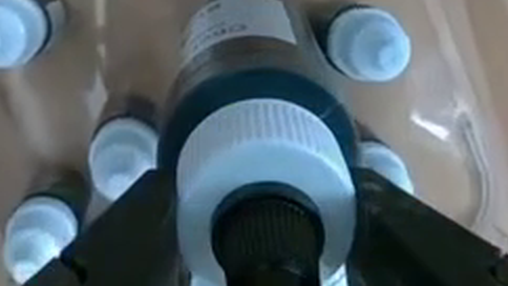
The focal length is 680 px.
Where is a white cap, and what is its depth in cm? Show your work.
Pixel: (368, 47)
Opposite edges: (326, 44), (410, 44)
Apparent size = 410 - 326 = 84 px
Real size ≈ 2.1 cm
Depth = focal length · real size / apparent size = 680 · 2.1 / 84 = 17.0 cm
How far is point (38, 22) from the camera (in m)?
0.162
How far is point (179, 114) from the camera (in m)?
0.113
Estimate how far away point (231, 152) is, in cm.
9.4
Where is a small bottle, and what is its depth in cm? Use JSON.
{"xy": [13, 24], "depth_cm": 15.3}
